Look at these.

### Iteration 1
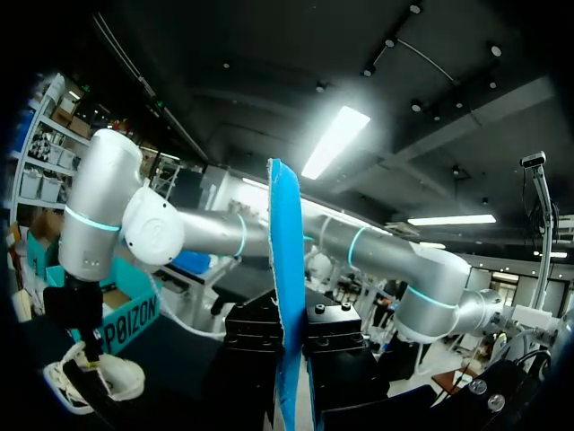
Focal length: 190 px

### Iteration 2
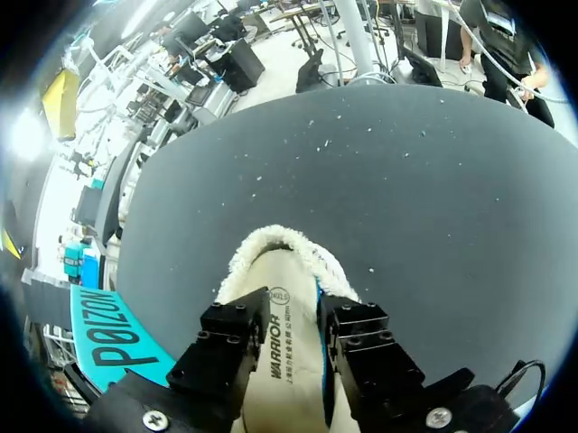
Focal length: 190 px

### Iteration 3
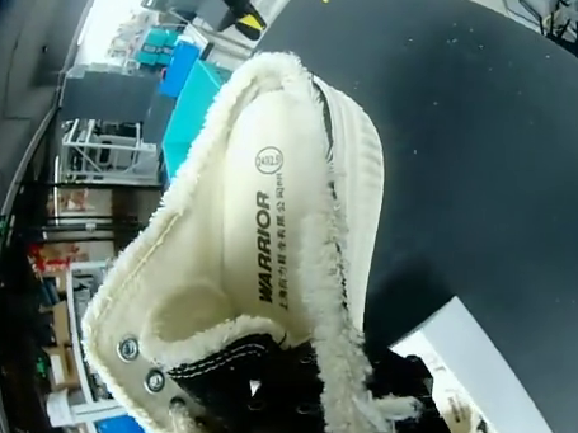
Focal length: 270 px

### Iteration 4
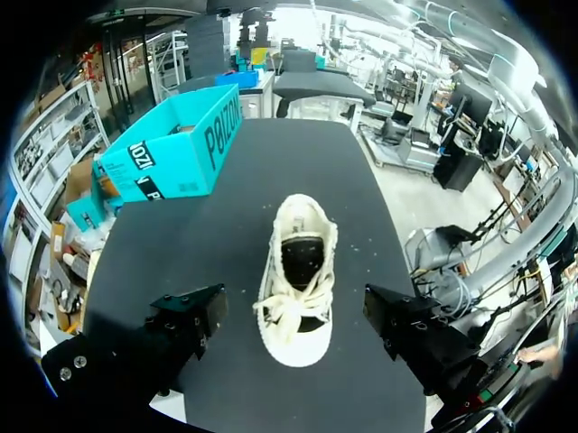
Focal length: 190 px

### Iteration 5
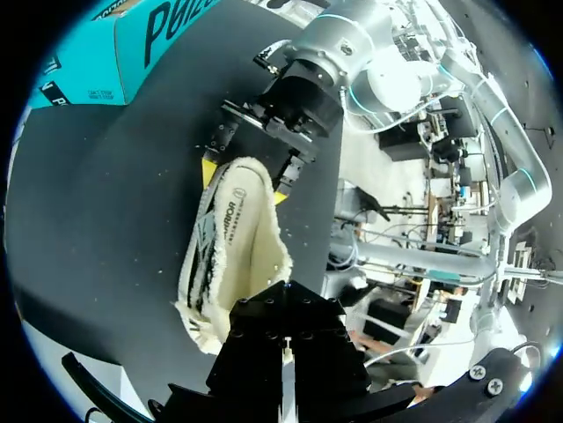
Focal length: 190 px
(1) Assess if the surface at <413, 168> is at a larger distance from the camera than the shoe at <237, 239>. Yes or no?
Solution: Yes
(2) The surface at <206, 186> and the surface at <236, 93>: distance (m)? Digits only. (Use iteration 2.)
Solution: 2.05
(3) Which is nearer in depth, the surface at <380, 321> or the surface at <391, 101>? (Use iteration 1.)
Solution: surface at <391, 101>
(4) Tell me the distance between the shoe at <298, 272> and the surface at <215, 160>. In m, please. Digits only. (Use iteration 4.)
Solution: 0.32
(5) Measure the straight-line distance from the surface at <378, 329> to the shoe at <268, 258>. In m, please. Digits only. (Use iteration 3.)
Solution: 0.34
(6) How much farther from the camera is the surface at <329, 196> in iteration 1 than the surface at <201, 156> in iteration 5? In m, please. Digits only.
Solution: 4.09
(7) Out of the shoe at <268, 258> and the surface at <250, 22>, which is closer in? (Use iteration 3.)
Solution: shoe at <268, 258>
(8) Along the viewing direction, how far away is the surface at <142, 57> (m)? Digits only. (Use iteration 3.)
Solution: 1.47
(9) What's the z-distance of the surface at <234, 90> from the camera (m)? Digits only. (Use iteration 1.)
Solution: 2.18
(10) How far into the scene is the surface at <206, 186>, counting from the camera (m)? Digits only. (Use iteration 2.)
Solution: 0.21
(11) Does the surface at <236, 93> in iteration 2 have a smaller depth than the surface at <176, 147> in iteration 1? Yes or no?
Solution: Yes
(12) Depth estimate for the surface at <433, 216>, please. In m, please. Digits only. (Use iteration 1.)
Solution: 3.37
